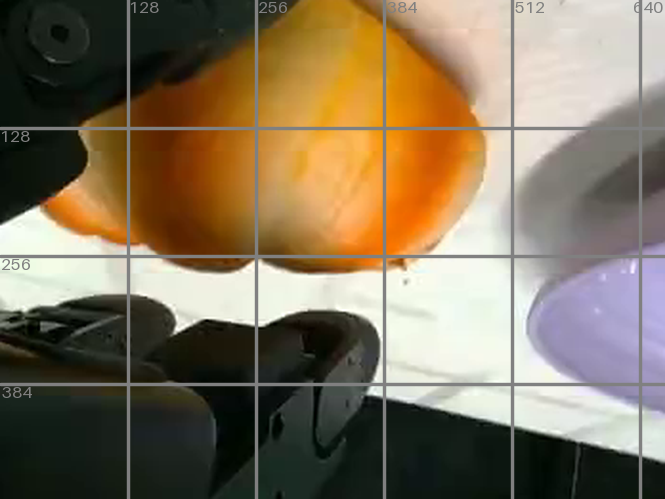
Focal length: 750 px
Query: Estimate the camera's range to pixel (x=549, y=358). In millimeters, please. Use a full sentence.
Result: Pixel (x=549, y=358) appears at a camera distance of 237 millimeters.
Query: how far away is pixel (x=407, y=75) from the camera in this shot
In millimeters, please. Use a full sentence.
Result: The camera's distance to pixel (x=407, y=75) comes out to 137 millimeters.
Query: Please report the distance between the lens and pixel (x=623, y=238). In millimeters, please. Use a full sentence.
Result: The estimated depth of pixel (x=623, y=238) from the camera is 164 millimeters.
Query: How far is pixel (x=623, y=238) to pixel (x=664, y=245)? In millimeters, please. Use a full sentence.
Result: The distance of pixel (x=623, y=238) from pixel (x=664, y=245) is about 14 millimeters.
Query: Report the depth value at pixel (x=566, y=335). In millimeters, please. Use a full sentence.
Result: The picture puts pixel (x=566, y=335) at a depth of 236 millimeters.
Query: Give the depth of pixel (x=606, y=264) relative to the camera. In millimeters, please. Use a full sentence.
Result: The camera depth at pixel (x=606, y=264) is 164 millimeters.
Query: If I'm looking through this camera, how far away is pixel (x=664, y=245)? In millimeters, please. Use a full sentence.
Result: The z-distance from the camera to pixel (x=664, y=245) is 151 millimeters.
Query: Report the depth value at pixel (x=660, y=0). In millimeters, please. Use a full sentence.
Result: In camera coordinates, pixel (x=660, y=0) has a depth of 131 millimeters.
